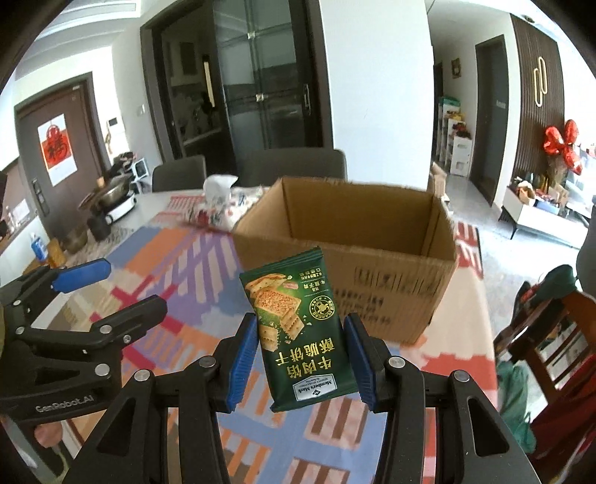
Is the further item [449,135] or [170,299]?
[449,135]

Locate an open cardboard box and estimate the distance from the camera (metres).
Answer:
(358,238), 0.358 metres

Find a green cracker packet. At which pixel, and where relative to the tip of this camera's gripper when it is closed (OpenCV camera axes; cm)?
(298, 331), offset (-0.3, 0.2, -1.7)

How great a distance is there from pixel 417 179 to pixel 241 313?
4.381 feet

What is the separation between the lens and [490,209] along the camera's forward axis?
6.306 ft

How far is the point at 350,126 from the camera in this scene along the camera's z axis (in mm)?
1169

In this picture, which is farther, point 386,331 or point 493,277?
point 493,277

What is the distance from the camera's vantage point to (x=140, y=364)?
0.265 metres

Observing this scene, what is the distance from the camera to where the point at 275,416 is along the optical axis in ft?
0.704

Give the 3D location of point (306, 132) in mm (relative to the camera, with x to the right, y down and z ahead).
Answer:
(34, -820, 1362)

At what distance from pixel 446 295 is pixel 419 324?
0.446ft

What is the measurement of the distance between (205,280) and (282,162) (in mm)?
502

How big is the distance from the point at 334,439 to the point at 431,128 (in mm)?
1426

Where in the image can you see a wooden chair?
(551,335)

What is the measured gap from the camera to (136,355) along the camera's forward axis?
0.910ft

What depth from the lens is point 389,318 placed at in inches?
9.43

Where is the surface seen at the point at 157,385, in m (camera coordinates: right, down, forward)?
(-0.053, 0.047, 0.062)

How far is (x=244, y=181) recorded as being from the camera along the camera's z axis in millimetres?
780

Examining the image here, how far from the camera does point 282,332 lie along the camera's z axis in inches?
4.45

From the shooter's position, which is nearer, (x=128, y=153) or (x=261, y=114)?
(x=261, y=114)
